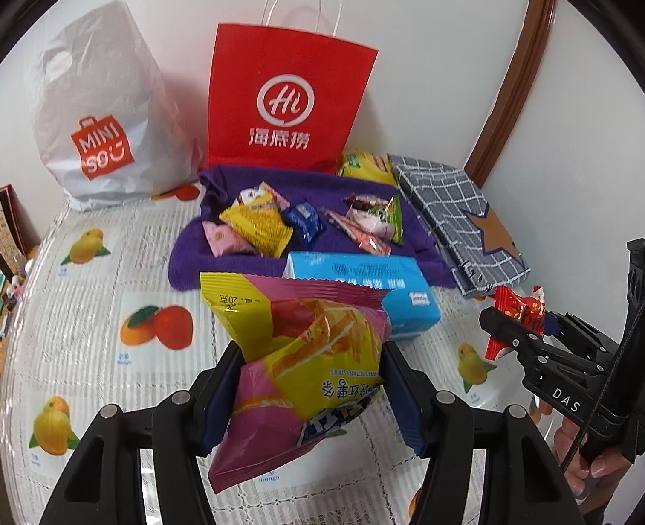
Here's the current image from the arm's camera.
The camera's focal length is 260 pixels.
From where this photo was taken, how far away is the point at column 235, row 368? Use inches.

3 in

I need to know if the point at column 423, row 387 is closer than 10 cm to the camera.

yes

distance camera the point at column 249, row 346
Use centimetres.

9 cm

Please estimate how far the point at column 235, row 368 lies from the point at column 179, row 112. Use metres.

0.41 m

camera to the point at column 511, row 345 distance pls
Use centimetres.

14 cm

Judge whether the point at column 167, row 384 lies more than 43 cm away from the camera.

no

